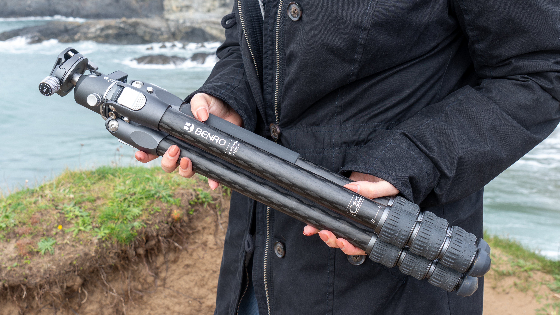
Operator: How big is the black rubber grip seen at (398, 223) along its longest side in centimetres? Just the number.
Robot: 4.4
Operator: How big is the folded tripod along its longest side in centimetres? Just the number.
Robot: 53.1
